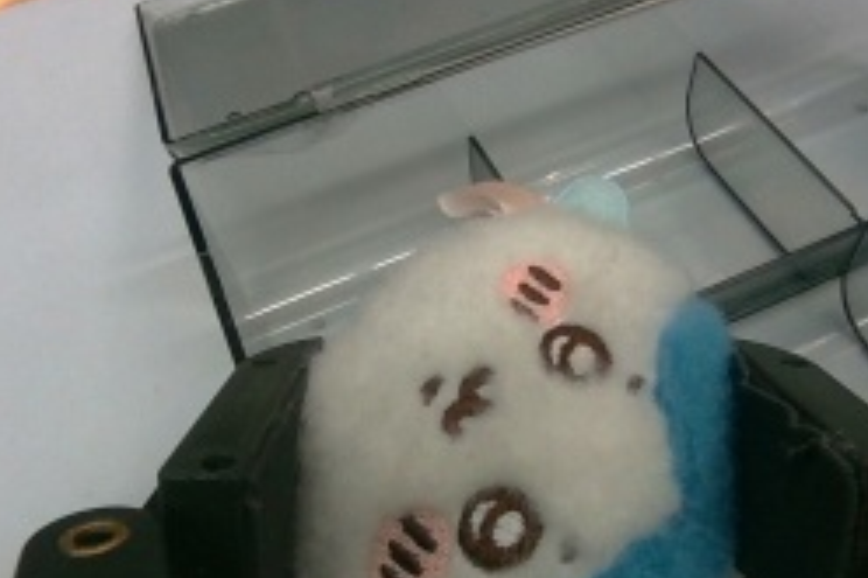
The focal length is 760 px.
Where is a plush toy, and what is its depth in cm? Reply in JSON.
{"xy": [519, 495], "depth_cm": 7.0}
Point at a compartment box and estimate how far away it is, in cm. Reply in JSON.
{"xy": [827, 215], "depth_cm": 15.9}
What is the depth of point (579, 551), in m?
0.071
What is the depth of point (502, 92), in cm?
17.0
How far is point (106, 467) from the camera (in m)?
0.165
